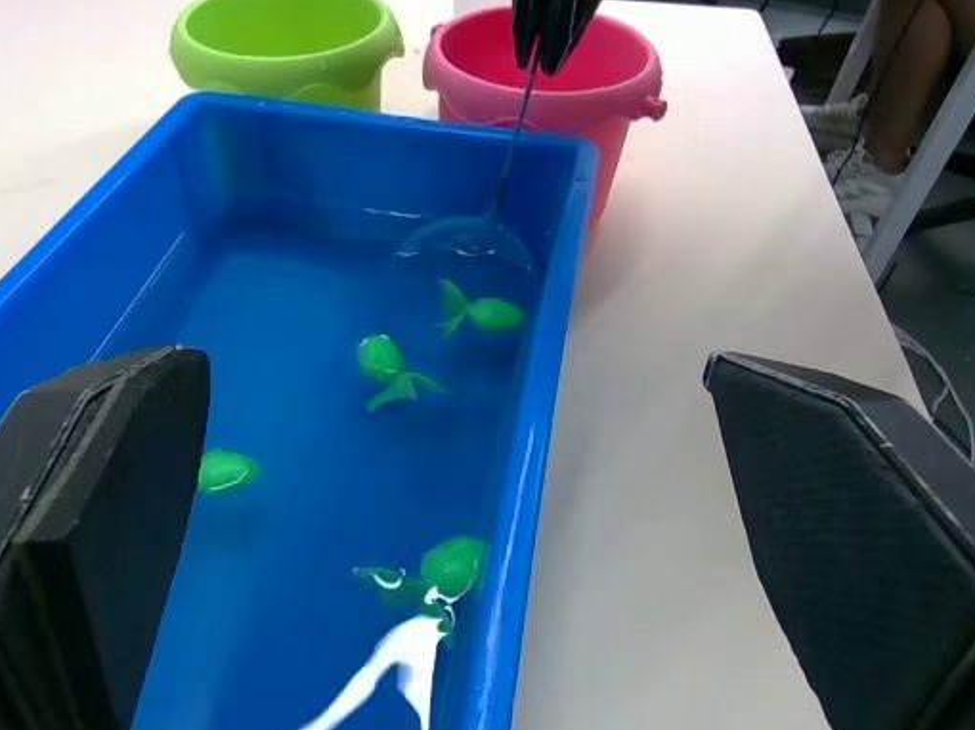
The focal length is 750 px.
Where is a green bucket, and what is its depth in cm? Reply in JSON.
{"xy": [283, 41], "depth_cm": 41.2}
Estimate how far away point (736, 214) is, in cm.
40.9
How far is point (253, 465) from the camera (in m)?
0.261
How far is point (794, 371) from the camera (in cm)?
8.6
